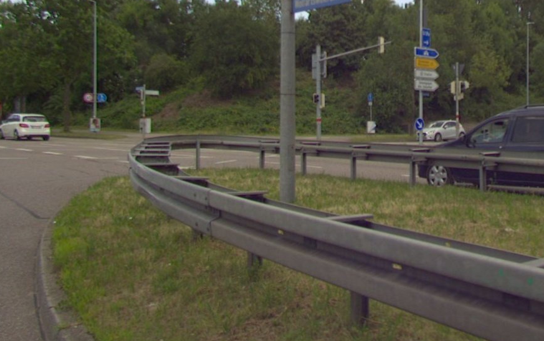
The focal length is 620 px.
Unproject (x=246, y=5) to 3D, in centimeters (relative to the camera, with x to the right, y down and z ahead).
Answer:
(-289, -1822, 7111)

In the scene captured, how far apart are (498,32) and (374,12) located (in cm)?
1837

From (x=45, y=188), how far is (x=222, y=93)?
42174 millimetres

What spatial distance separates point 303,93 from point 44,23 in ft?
70.9

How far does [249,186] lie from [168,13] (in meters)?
58.5

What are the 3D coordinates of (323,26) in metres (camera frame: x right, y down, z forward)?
(5.07, -13.79, 60.53)

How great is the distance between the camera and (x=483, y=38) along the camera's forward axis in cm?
6229

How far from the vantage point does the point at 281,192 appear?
9377mm

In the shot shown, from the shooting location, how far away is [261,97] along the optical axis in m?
55.7

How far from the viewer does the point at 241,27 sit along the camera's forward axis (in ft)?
178

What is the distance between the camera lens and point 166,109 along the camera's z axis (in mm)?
59417

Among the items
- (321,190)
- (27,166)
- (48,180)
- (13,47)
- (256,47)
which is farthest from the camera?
(256,47)

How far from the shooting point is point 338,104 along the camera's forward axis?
57161 millimetres

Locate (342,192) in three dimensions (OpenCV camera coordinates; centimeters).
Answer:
(105, 31, 920)

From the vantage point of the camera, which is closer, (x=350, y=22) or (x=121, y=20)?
(x=350, y=22)

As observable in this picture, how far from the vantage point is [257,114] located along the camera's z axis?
52.5m

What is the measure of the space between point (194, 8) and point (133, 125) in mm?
19165

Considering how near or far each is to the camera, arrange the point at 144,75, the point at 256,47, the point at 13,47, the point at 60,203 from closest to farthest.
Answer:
the point at 60,203 → the point at 13,47 → the point at 256,47 → the point at 144,75

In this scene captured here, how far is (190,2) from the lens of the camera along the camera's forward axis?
7185cm

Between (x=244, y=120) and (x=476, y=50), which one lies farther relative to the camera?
(x=476, y=50)

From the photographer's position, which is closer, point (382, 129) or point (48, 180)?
point (48, 180)

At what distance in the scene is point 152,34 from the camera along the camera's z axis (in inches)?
2594

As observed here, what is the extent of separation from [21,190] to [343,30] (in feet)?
165
